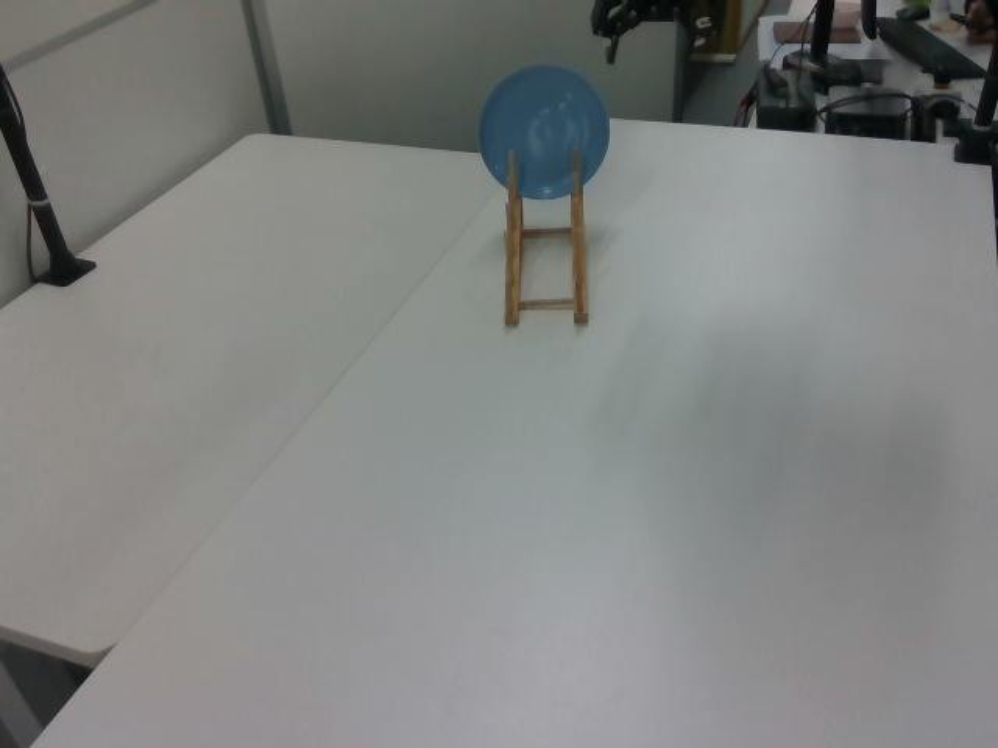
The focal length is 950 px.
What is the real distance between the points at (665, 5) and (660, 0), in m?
0.009
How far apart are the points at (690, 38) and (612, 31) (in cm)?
9.9
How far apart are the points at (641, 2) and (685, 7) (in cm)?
5.2
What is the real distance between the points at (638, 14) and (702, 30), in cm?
9.0
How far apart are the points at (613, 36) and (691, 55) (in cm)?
10.6
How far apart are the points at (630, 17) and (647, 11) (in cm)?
3.2
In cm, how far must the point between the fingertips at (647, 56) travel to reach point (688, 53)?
4.9
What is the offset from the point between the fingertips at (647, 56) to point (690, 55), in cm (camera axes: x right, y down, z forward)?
4.9, 0.2, -1.3
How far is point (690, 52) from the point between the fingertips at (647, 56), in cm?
5.1
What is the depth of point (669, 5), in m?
1.083
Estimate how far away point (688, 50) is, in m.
1.146
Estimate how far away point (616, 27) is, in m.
1.108
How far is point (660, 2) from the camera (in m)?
1.078
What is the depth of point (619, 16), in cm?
111.5
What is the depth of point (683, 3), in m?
1.082
